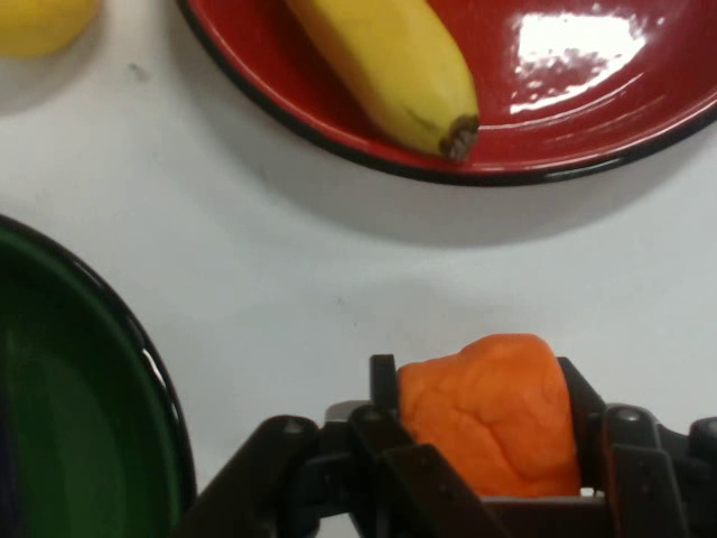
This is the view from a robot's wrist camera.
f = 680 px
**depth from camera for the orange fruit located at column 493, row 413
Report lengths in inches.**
5.9 in

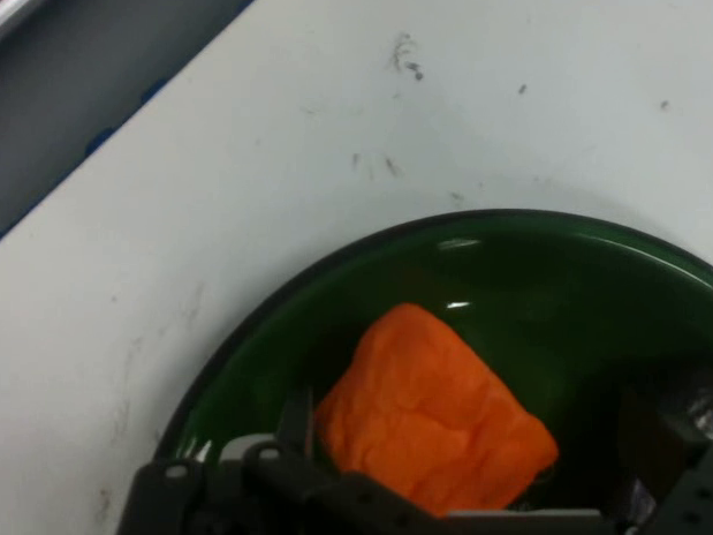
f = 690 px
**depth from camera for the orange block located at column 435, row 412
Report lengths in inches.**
7.4 in

